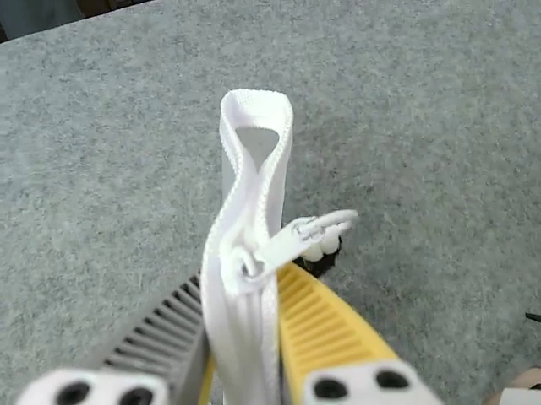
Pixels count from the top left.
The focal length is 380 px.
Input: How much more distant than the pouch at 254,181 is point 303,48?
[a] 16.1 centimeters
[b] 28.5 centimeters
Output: b
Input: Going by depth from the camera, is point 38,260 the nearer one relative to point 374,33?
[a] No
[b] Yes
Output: b
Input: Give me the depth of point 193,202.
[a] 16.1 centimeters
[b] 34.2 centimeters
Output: b
